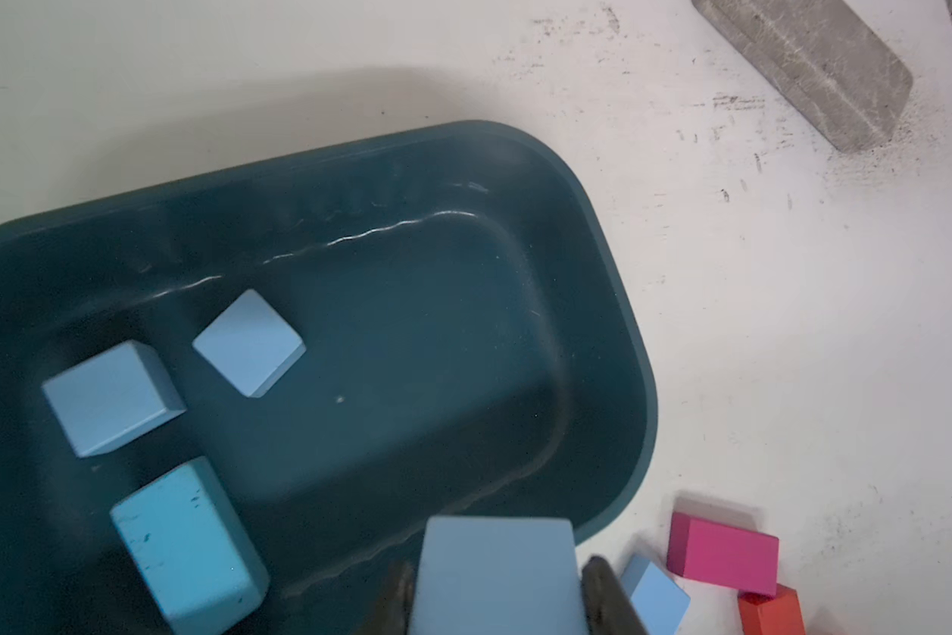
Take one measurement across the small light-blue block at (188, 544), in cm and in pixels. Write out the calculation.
Real size ≈ 5.7 cm
Edge pixels: (155, 481), (232, 625)
Apparent size = √((232 - 155)² + (625 - 481)²) = 163 px
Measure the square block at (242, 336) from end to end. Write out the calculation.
Real size ≈ 3.2 cm
Edge pixels: (220, 314), (281, 375)
Apparent size = √((281 - 220)² + (375 - 314)²) = 86 px
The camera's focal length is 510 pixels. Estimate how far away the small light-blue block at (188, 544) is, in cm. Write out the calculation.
Depth = focal length · real size / apparent size = 510 · 5.7 / 163 = 17.8 cm
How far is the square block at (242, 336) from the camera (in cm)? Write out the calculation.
Depth = focal length · real size / apparent size = 510 · 3.2 / 86 = 19.0 cm
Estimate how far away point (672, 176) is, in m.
0.323
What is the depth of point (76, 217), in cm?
16.5
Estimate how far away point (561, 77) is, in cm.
31.1
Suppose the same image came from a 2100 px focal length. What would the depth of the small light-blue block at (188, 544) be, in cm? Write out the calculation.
Depth = focal length · real size / apparent size = 2100 · 5.7 / 163 = 73.4 cm
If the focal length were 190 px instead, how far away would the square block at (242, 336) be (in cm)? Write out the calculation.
Depth = focal length · real size / apparent size = 190 · 3.2 / 86 = 7.1 cm
